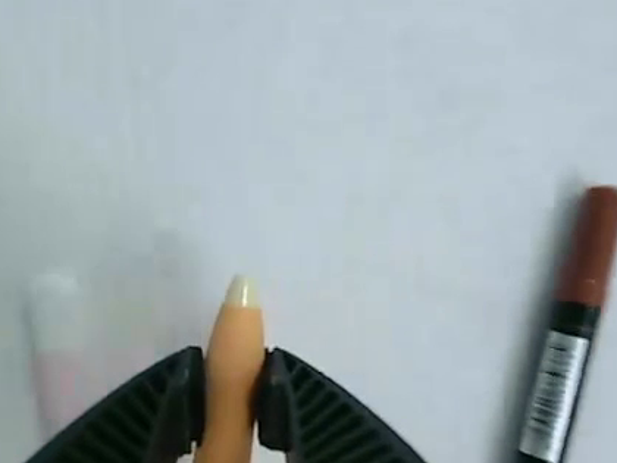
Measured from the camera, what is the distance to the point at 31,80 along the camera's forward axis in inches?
5.75

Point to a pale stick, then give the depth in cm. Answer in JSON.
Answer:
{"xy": [55, 344], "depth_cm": 14.7}

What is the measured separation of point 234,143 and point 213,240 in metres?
0.022

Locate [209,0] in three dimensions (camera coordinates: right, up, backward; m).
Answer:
(-0.022, 0.051, -0.150)

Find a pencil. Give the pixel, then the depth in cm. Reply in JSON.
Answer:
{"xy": [224, 440], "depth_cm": 12.8}

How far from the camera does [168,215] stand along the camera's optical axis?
149mm

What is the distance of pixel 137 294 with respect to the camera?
149 mm

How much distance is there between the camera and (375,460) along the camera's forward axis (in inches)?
3.81

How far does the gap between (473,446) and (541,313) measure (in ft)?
0.117

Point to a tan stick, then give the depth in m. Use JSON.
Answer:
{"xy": [224, 410], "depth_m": 0.129}

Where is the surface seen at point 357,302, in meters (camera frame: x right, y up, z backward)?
(0.011, -0.016, -0.155)

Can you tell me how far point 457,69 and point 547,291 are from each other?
0.056 m

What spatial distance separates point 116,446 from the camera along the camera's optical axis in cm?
9.9

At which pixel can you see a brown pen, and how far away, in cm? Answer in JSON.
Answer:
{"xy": [564, 352], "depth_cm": 16.1}

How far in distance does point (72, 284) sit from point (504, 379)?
0.341ft

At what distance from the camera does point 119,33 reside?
14.8cm

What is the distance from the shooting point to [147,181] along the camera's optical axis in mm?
148

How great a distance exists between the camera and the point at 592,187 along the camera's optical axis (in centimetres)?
16.0
